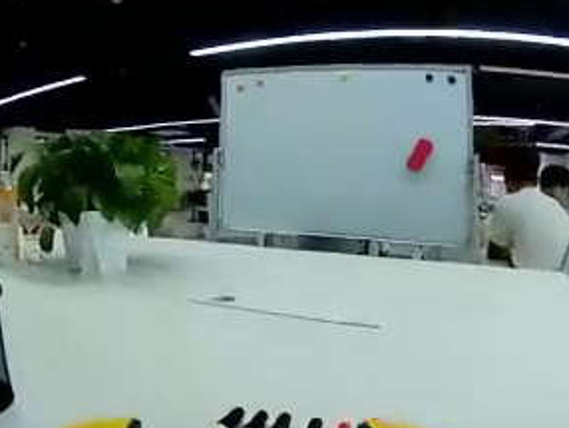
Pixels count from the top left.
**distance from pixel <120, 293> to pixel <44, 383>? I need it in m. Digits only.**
0.34

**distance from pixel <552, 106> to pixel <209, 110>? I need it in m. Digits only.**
4.67

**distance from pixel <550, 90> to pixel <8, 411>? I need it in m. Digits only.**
6.36

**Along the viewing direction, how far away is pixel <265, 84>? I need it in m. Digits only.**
1.47

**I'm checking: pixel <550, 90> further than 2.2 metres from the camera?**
yes

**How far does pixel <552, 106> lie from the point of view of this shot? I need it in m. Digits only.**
4.89

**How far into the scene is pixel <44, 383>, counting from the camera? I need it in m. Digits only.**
0.31

